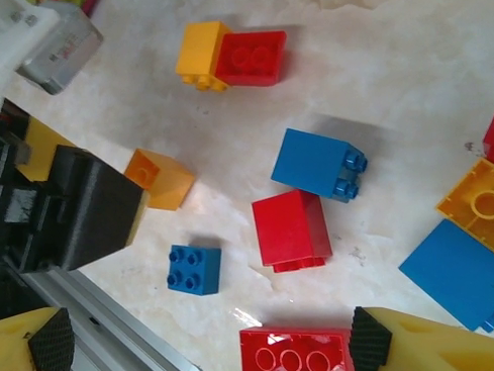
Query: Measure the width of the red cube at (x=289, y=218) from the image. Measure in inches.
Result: ~1.6 inches
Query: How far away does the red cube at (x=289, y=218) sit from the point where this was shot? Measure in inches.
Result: ~8.8 inches
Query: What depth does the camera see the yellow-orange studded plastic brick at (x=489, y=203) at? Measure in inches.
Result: ~7.1 inches
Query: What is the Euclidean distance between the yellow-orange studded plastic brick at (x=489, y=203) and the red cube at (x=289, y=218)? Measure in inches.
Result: ~3.7 inches
